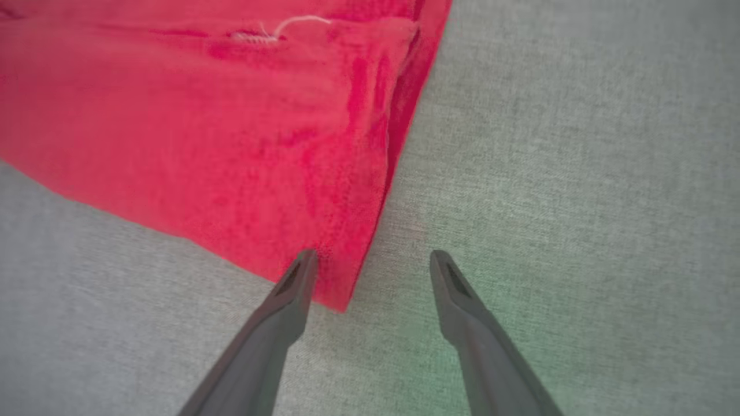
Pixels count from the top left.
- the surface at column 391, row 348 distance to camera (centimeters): 11.5
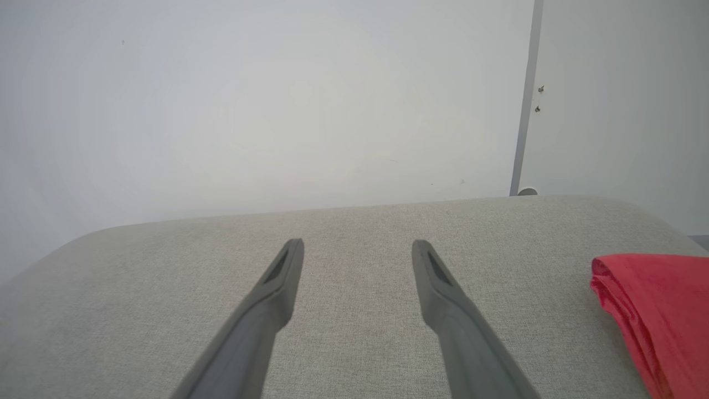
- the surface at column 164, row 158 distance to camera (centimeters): 65.6
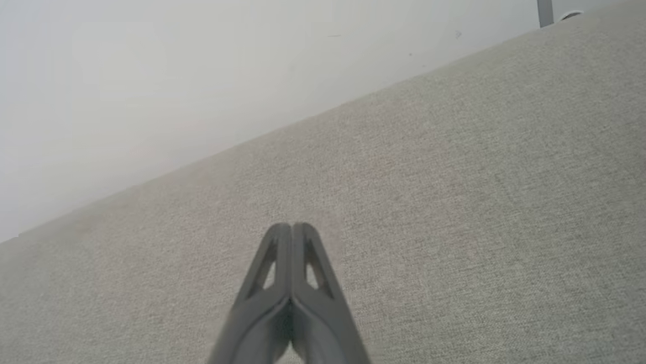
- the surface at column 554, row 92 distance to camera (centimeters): 30.5
